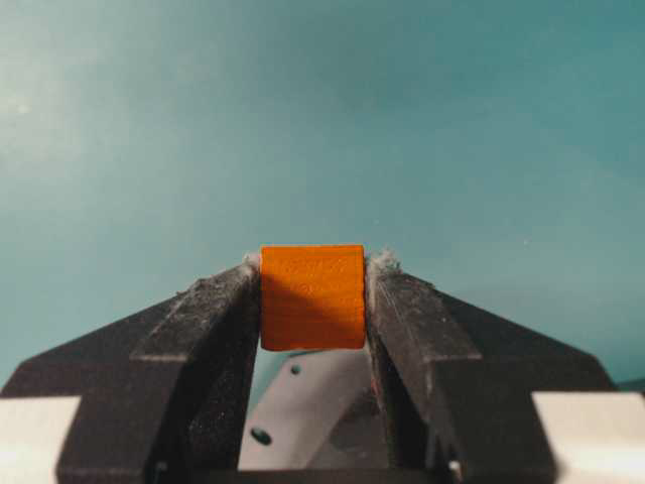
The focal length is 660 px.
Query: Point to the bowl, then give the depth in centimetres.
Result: I can't tell, because I don't see any bowl.
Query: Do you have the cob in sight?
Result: no
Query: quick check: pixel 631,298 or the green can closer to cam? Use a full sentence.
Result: No green can in view, so I can't say.
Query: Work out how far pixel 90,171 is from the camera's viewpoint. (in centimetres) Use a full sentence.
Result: Seen from the camera, pixel 90,171 lies at a depth of 36.4 centimeters.
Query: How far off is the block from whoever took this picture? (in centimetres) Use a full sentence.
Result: The estimated depth of the block from the camera is 15.4 centimeters.
